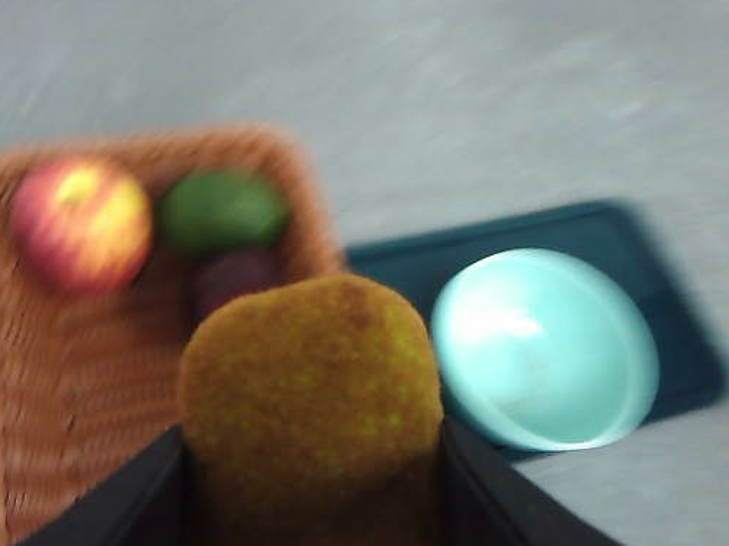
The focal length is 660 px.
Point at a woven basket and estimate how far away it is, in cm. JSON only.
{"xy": [74, 375], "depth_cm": 37.8}
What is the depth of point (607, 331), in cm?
40.9
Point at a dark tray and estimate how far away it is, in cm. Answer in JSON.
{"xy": [600, 231], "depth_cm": 49.3}
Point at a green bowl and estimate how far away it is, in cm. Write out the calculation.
Location: (548, 360)
Endpoints: (525, 248), (565, 449)
Span in the image = sqrt((565 - 525)^2 + (449 - 248)^2) = 205 px
Physical span ≈ 12.2 cm
Depth = focal length * physical span / span in the image = 660 * 12.2 / 205 = 39.3 cm
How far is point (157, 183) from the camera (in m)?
0.409
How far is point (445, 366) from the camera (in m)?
0.390
